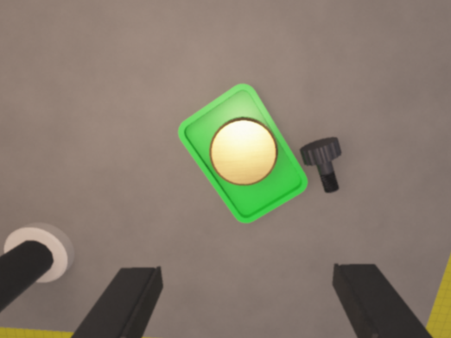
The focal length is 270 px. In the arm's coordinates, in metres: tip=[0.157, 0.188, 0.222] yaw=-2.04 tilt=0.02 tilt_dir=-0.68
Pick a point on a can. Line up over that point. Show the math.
Can: pixel (243, 151)
Where the gripper would land: (243, 156)
Gap right in the picture ≈ 0.000 m
Gap up in the picture ≈ 0.005 m
Picture right, in the arm's axes = (cos(yaw), sin(yaw)) = (cos(-2.04), sin(-2.04)) = (-0.452, -0.892)
Picture up, in the arm's axes = (-sin(yaw), cos(yaw)) = (0.892, -0.452)
Move = gap right * picture right + gap up * picture up = 0.000 * (-0.452, -0.892) + 0.005 * (0.892, -0.452) = (0.004, -0.002) m
Goal = tip + move = (0.157, 0.188) + (0.004, -0.002) = (0.161, 0.186) m
Length of the move = sqrt(0.004^2 + (-0.002)^2) = 0.004 m
Lined up already (within 0.02 m)? 0.004 < 0.02, so yes
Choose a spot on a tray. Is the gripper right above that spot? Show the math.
Tray: pixel (249, 197)
Where the gripper would land: (243, 156)
Gap right in the picture ≈ 0.006 m
Gap up in the picture ≈ -0.065 m
Picture right, in the arm's axes = (cos(yaw), sin(yaw)) = (cos(-2.04), sin(-2.04)) = (-0.452, -0.892)
Picture up, in the arm's axes = (-sin(yaw), cos(yaw)) = (0.892, -0.452)
Move = gap right * picture right + gap up * picture up = 0.006 * (-0.452, -0.892) + (-0.065) * (0.892, -0.452) = (-0.061, 0.024) m
Goal = tip + move = (0.157, 0.188) + (-0.061, 0.024) = (0.096, 0.212) m
Length of the move = sqrt((-0.061)^2 + 0.024^2) = 0.066 m
Lined up (within 0.02 m)? 0.066 >= 0.02, so no
